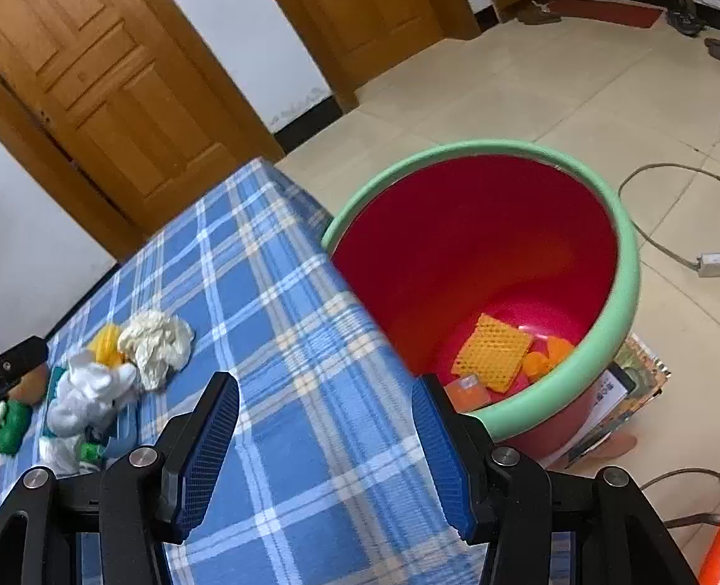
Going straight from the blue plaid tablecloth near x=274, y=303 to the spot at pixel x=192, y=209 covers 260 millimeters.
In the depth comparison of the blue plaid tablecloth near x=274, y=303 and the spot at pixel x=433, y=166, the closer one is the blue plaid tablecloth near x=274, y=303.
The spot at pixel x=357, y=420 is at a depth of 186 millimeters.
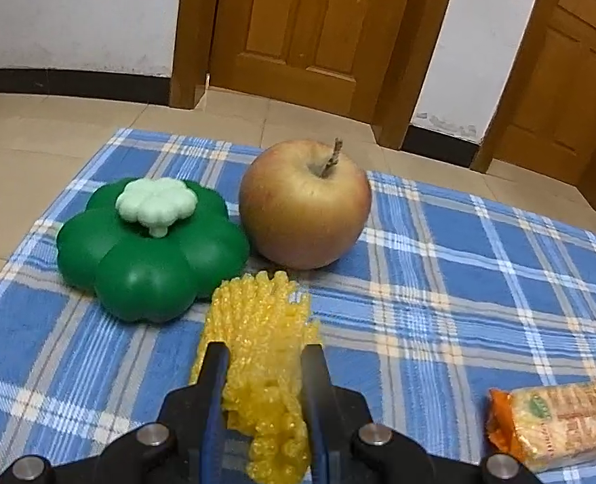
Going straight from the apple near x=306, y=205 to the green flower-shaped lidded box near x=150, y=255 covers 75 millimeters.
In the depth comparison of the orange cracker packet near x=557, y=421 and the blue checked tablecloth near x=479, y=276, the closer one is the orange cracker packet.
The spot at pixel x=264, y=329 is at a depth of 128 millimeters.
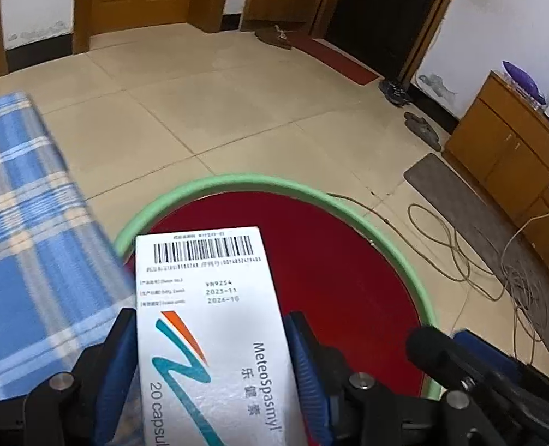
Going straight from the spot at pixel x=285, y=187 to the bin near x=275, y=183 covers 9 millimeters.
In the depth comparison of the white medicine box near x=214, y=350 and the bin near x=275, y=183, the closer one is the white medicine box.
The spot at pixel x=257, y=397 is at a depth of 92 millimeters.
